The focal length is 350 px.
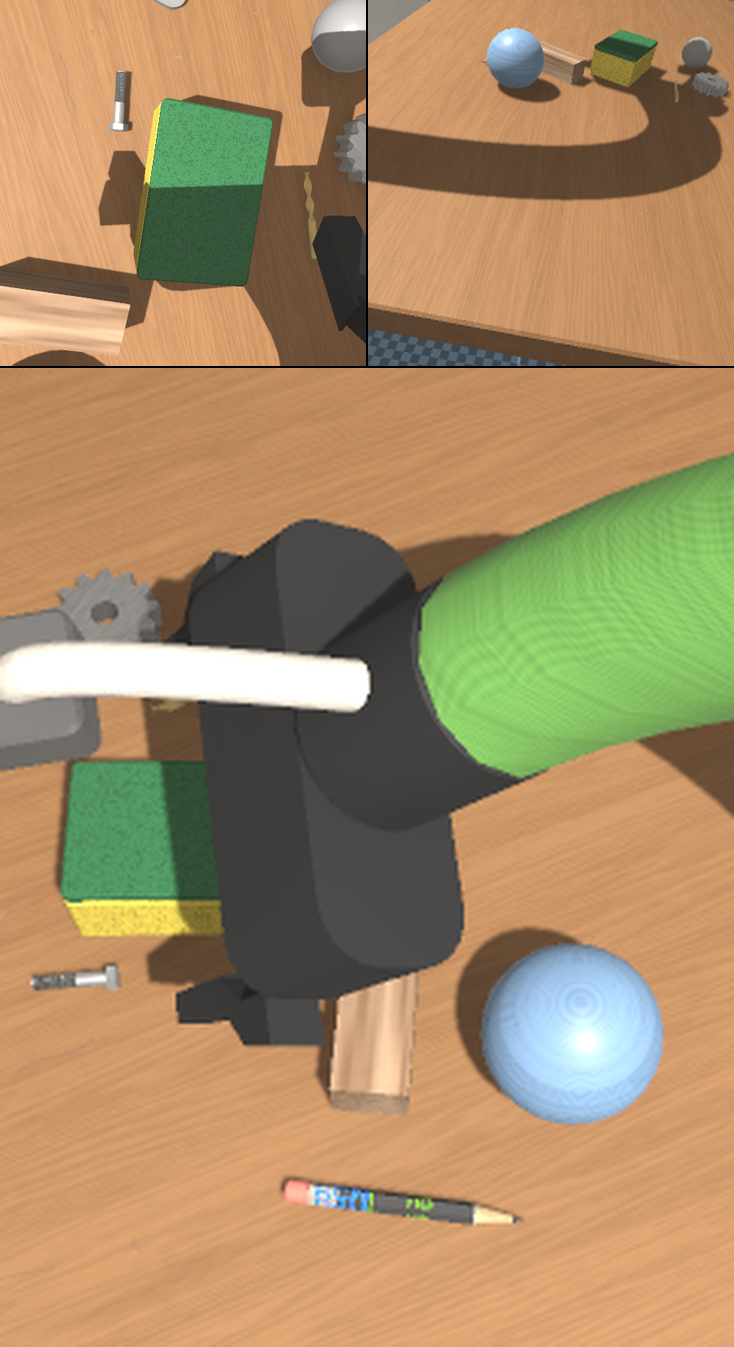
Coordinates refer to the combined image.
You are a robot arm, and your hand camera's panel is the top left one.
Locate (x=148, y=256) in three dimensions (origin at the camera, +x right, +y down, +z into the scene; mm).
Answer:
(-17, 36, 171)

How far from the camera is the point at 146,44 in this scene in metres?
0.201

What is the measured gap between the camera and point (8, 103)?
0.625ft

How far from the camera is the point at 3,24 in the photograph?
0.187 metres

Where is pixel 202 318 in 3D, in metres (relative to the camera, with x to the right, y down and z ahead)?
(0.012, 0.086, 0.221)

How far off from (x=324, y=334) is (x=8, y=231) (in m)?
0.213

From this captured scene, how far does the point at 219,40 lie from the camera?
20.9 centimetres

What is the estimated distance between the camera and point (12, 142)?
0.631 ft

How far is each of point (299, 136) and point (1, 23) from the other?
182 mm

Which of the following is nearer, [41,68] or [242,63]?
[41,68]

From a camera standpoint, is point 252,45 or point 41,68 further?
point 252,45

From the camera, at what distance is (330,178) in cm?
23.0

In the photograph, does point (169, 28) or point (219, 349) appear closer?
point (169, 28)

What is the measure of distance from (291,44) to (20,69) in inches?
6.28

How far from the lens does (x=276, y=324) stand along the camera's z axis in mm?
232

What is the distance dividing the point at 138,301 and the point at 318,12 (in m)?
0.212

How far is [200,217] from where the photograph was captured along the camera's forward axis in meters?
0.174
